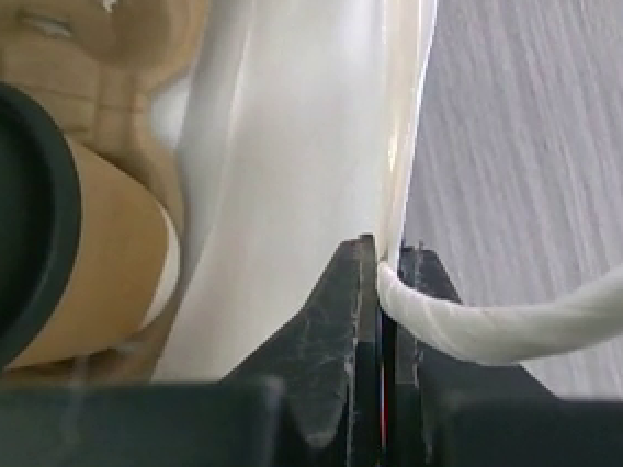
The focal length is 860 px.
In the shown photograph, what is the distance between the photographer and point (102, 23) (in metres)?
0.329

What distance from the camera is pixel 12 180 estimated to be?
0.758 feet

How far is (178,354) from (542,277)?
18.0 centimetres

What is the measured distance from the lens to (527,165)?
1.323 ft

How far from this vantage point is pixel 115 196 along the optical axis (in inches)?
11.04

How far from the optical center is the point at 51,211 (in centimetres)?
23.6

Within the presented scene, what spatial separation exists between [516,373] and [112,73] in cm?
26.4

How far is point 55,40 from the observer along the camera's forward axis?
0.324 metres

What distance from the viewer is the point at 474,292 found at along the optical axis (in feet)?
1.301

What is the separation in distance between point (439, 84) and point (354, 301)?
0.294 meters

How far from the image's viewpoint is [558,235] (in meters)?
0.406

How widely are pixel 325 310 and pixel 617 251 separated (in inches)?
13.19

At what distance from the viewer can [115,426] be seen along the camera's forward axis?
36mm

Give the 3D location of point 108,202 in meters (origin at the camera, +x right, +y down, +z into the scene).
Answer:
(-0.061, -0.010, 0.271)

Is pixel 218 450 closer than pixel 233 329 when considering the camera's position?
Yes

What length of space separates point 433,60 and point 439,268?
0.278 meters

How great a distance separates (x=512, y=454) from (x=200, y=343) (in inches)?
10.92

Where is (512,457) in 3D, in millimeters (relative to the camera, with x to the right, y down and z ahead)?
(9, 10, 40)

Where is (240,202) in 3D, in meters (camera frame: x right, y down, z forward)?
(-0.025, -0.011, 0.313)
